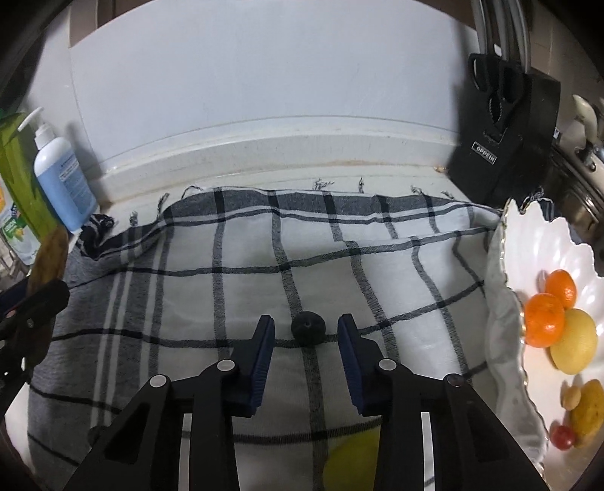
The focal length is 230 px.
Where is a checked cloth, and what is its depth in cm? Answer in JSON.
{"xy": [166, 294], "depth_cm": 15.7}
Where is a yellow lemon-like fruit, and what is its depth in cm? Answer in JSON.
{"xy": [351, 457], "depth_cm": 8.5}
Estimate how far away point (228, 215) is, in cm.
20.8
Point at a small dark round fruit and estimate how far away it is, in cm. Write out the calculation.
Position in the image: (307, 324)
Edges: (291, 329), (325, 329)
Apparent size = 325 - 291 = 34 px
Physical size ≈ 2.1 cm
Depth = focal length · physical size / apparent size = 230 · 2.1 / 34 = 14.2 cm
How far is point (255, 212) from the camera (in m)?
0.207
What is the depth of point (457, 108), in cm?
23.6
